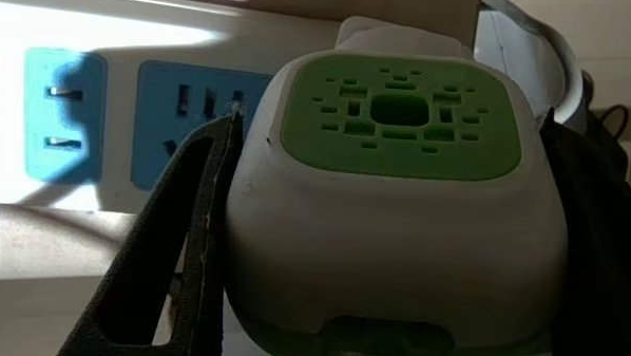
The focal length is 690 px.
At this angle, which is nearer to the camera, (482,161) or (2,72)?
(482,161)

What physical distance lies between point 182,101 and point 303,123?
0.09m

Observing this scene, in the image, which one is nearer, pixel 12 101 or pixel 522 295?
pixel 522 295

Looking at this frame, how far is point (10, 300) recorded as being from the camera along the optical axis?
1143mm

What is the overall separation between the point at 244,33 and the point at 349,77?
0.08 metres

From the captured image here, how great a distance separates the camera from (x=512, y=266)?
0.08 meters

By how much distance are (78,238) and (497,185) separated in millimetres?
165

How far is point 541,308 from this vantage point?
0.286 ft

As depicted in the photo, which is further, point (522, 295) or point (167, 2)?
point (167, 2)

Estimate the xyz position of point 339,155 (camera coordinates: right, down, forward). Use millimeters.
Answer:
(3, -3, 90)

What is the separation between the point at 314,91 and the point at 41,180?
11.3cm

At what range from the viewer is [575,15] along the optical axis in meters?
1.02

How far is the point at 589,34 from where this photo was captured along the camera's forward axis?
1.03 metres

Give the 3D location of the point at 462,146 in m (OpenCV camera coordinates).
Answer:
(0.020, -0.004, 0.091)

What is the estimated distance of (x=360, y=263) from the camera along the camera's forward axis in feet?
0.28

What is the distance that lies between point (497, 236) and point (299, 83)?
3.7cm

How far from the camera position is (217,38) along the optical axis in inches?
6.77

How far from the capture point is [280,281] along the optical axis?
0.286ft

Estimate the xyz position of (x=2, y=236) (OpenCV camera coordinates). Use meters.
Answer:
(-0.097, 0.018, 0.215)

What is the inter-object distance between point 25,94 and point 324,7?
8.1cm

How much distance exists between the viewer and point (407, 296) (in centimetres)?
8.5
